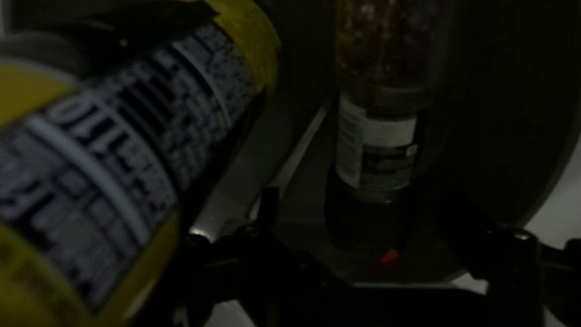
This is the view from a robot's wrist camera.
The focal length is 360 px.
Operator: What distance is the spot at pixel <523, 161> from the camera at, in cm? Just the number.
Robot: 14
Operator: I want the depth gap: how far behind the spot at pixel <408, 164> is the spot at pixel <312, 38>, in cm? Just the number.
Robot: 3
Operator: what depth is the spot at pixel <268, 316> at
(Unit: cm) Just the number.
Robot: 10
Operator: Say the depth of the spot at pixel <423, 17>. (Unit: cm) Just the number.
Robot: 10
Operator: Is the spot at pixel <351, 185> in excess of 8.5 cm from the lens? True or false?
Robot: true
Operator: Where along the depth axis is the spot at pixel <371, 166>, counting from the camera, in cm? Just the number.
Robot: 14
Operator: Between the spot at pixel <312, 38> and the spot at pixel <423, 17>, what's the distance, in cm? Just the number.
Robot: 7
